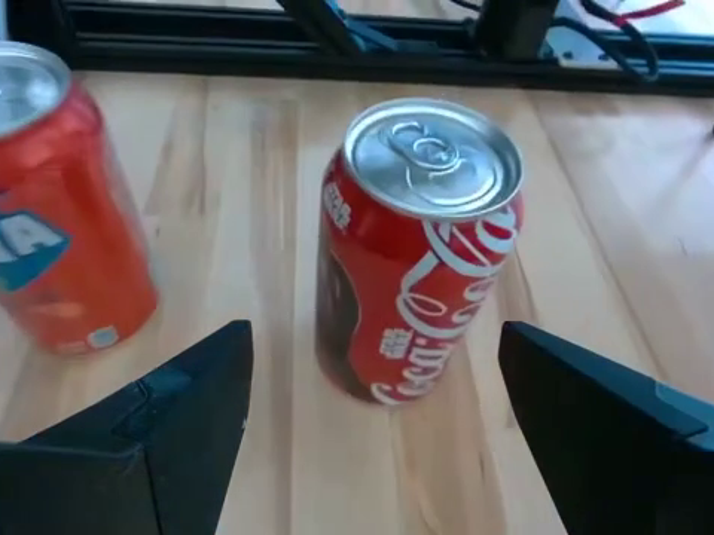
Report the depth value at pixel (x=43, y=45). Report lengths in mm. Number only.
340
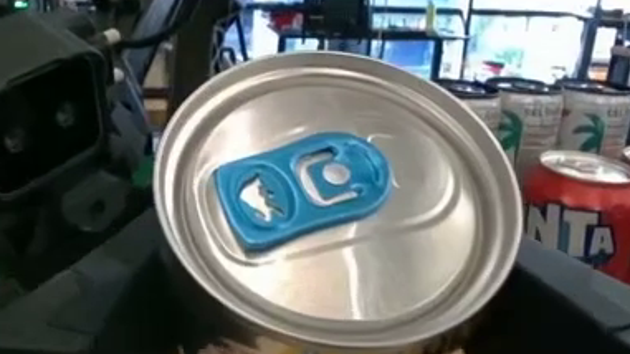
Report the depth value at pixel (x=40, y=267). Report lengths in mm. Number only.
175
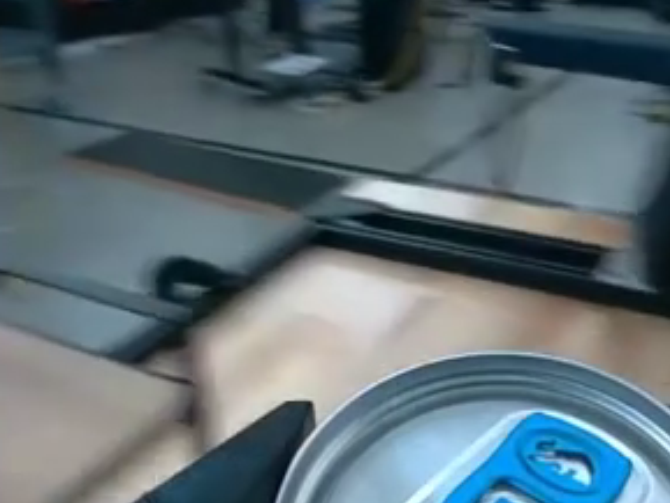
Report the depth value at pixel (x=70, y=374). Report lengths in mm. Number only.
306
